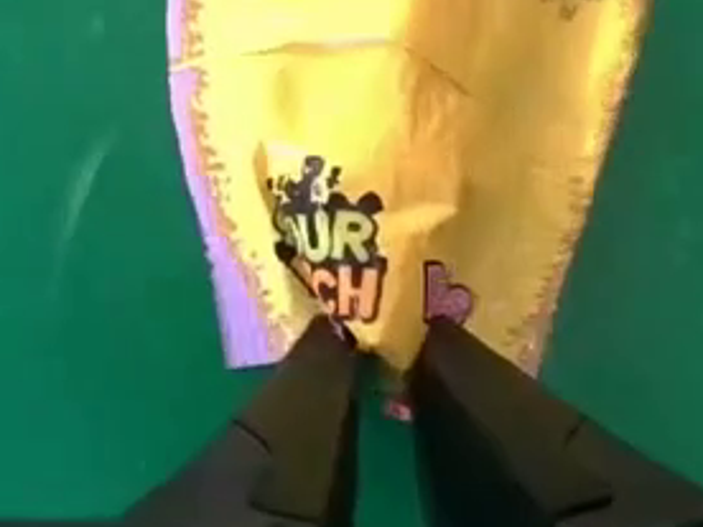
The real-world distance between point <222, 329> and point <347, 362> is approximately 0.031 m.
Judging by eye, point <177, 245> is 0.117 m from the camera.
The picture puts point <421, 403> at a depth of 0.095 m.
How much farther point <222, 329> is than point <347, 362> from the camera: 0.025 m.
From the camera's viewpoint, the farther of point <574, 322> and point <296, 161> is point <574, 322>.
